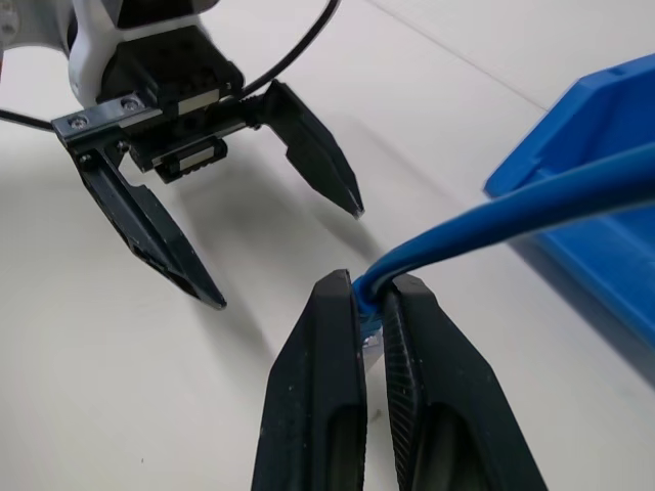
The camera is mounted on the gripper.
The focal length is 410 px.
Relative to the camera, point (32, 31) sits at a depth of 7.2 inches.
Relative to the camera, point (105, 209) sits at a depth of 5.7 inches.
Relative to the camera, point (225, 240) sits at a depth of 8.5 inches.
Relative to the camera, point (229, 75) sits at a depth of 6.5 inches.
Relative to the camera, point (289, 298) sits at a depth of 7.6 inches.
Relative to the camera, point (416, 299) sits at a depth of 3.0 inches.
